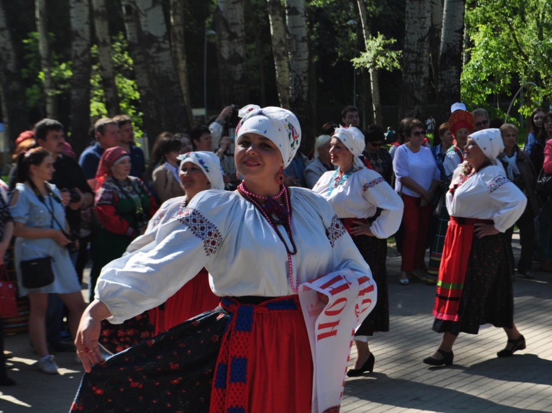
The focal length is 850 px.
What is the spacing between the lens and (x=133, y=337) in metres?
6.29

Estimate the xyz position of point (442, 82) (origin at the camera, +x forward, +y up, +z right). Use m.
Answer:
(13.62, 2.00, 2.67)

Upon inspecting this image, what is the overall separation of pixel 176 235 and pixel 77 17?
14077mm

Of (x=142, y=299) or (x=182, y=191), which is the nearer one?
(x=142, y=299)

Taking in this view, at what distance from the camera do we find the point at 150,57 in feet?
38.0

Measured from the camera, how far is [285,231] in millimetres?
3705

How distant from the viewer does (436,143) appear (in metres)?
12.8

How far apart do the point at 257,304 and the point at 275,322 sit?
0.11 m

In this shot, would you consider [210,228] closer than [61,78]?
Yes

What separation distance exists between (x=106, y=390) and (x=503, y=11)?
2786 cm

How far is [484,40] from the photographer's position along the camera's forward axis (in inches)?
1180

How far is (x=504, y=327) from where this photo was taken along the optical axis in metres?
7.10

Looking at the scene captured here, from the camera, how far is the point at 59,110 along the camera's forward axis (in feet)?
147

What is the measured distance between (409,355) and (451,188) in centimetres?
148

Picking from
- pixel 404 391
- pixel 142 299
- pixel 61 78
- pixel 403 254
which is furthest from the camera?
pixel 61 78

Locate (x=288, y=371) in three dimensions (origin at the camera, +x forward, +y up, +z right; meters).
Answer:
(3.66, -0.71, 0.05)

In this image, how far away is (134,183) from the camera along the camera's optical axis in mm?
7603

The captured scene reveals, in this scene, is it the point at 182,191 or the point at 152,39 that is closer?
the point at 182,191

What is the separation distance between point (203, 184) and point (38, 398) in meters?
2.01

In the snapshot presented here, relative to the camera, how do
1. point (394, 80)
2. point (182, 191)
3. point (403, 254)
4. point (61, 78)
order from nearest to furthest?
1. point (182, 191)
2. point (403, 254)
3. point (61, 78)
4. point (394, 80)

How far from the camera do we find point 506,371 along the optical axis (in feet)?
22.3

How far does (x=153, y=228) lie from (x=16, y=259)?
186cm

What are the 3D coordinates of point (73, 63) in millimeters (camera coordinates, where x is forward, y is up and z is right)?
(16449, 2771, -3906)
